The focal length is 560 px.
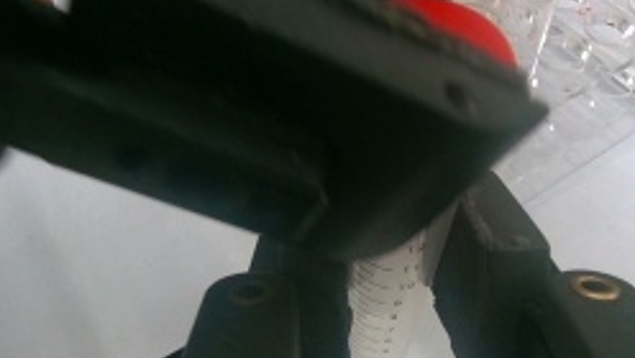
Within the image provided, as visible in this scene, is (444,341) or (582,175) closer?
(444,341)

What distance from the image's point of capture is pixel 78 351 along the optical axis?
0.205 m

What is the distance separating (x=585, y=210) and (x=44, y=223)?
9.03 inches

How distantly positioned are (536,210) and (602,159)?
4.6 centimetres

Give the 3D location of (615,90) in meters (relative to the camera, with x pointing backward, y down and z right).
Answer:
(-0.264, -0.043, 0.145)

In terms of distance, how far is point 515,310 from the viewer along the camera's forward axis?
0.285 ft

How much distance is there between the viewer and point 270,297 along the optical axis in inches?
3.21

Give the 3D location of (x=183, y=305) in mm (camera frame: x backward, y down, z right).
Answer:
(-214, 49, -51)

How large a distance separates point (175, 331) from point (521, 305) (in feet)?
0.502

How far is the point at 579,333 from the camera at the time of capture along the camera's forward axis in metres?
0.071

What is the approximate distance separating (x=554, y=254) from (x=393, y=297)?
135mm

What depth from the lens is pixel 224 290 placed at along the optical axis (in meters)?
0.084

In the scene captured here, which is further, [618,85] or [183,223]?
[618,85]

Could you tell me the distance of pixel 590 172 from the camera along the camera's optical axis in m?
0.244

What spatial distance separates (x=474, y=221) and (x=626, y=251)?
0.532 feet

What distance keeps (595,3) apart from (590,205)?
0.083 metres

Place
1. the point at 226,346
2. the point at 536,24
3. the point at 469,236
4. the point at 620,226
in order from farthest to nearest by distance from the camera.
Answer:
the point at 620,226, the point at 536,24, the point at 469,236, the point at 226,346

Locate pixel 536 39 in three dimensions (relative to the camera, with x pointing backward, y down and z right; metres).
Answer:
(-0.195, -0.049, 0.077)

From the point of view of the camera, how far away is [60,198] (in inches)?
9.78

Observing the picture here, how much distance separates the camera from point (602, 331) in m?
0.071

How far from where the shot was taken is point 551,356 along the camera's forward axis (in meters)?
0.080

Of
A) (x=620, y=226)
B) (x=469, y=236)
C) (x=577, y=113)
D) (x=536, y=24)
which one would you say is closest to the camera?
(x=469, y=236)

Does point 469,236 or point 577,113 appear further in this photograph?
point 577,113
